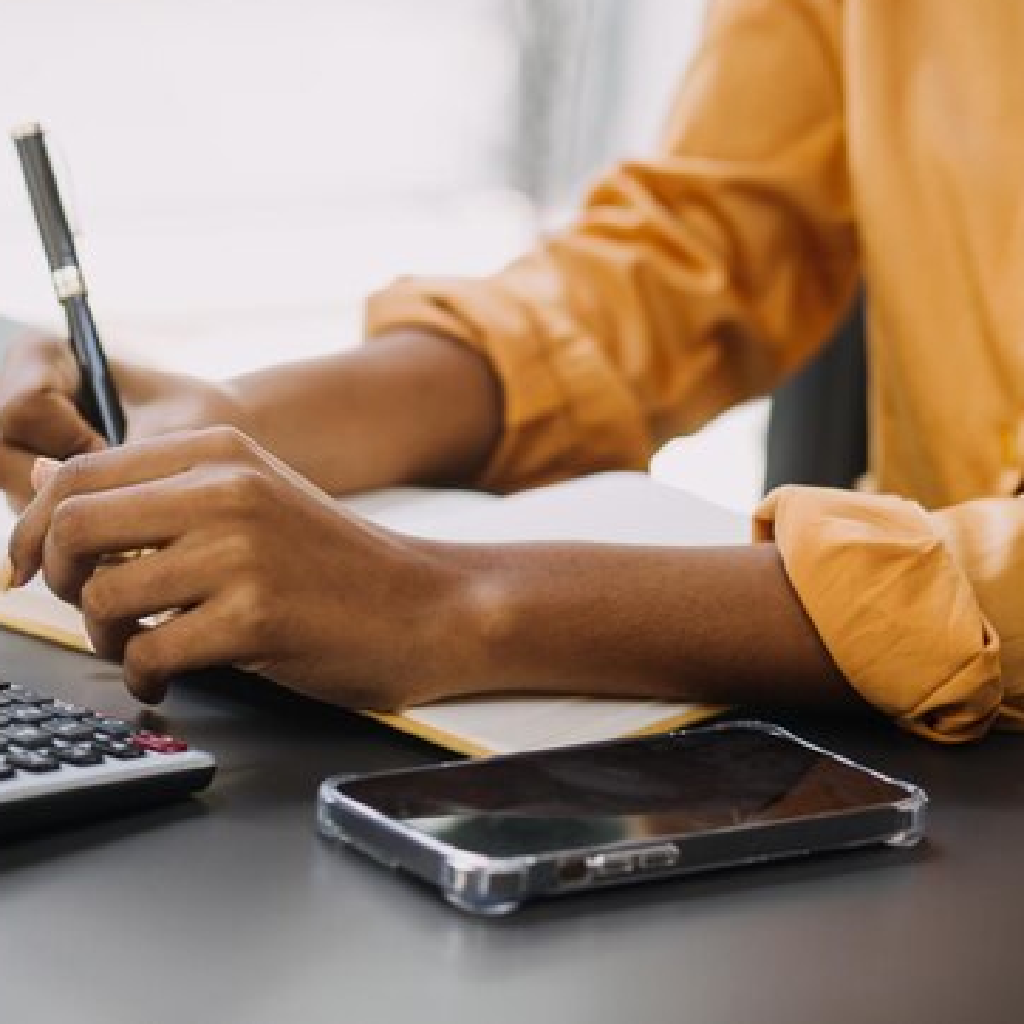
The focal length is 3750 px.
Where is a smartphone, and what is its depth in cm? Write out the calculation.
Location: (618, 813)
Edges: (323, 830), (923, 796)
Apparent size = sqrt((923 - 323)**2 + (830 - 796)**2) = 601 px
Physical size ~ 15.3 cm
Distance = focal length * physical size / apparent size = 3750 * 15.3 / 601 = 95.5 cm
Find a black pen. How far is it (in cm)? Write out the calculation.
Location: (69, 287)
Edges: (24, 125), (114, 445)
Apparent size = sqrt((114 - 24)**2 + (445 - 125)**2) = 332 px
Physical size ~ 10.6 cm
Distance = focal length * physical size / apparent size = 3750 * 10.6 / 332 = 119.7 cm
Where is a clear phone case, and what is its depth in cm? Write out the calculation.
Location: (606, 852)
Edges: (323, 835), (923, 813)
Apparent size = sqrt((923 - 323)**2 + (835 - 813)**2) = 600 px
Physical size ~ 15.1 cm
Distance = focal length * physical size / apparent size = 3750 * 15.1 / 600 = 94.4 cm
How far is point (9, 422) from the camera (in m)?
1.176
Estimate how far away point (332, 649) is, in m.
1.027
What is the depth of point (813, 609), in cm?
106.9
